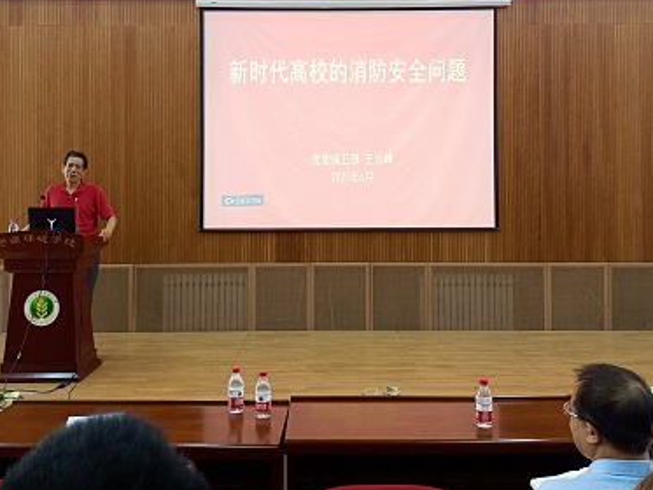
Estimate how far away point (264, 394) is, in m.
2.604
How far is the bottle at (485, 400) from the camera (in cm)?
248.2
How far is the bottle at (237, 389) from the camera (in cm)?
269.2
